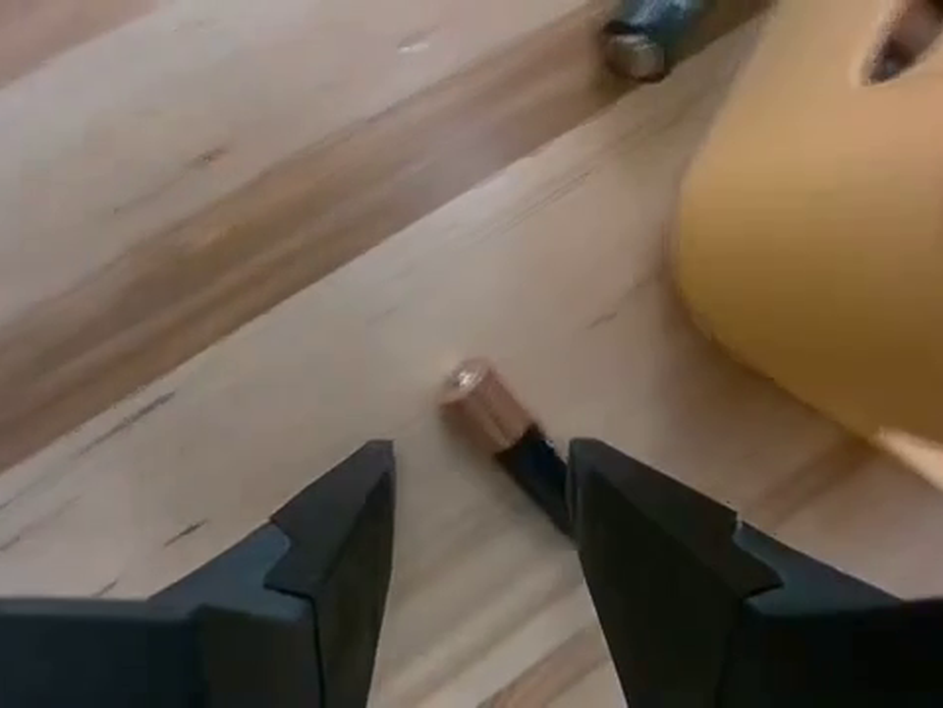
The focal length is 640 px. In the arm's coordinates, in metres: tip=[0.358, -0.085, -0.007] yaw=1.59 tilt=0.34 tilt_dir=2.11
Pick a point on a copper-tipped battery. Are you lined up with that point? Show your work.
Copper-tipped battery: pixel (501, 433)
Going straight down, the gripper lands at: (491, 470)
Offset right in the picture ~ 0.002 m
Offset up in the picture ~ 0.007 m
Picture right, in the arm's axes = (cos(yaw), sin(yaw)) = (cos(1.59), sin(1.59)) = (-0.019, 1.000)
Picture up, in the arm's axes = (-sin(yaw), cos(yaw)) = (-1.000, -0.019)
Move = offset right * picture right + offset up * picture up = 0.002 * (-0.019, 1.000) + 0.007 * (-1.000, -0.019) = (-0.007, 0.002) m
Goal = tip + move = (0.358, -0.085) + (-0.007, 0.002) = (0.351, -0.083) m
Distance to move = sqrt((-0.007)**2 + 0.002**2) = 0.007 m
Lined up (within 0.02 m)? 0.007 < 0.02, so yes
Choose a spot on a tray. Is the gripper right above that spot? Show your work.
Tray: pixel (861, 219)
Going straight down, the gripper lands at: (491, 470)
Offset right in the picture ~ 0.028 m
Offset up in the picture ~ 0.041 m
Picture right, in the arm's axes = (cos(yaw), sin(yaw)) = (cos(1.59), sin(1.59)) = (-0.019, 1.000)
Picture up, in the arm's axes = (-sin(yaw), cos(yaw)) = (-1.000, -0.019)
Move = offset right * picture right + offset up * picture up = 0.028 * (-0.019, 1.000) + 0.041 * (-1.000, -0.019) = (-0.042, 0.027) m
Goal = tip + move = (0.358, -0.085) + (-0.042, 0.027) = (0.316, -0.058) m
Distance to move = sqrt((-0.042)**2 + 0.027**2) = 0.050 m
Lined up (within 0.02 m)? 0.050 >= 0.02, so no
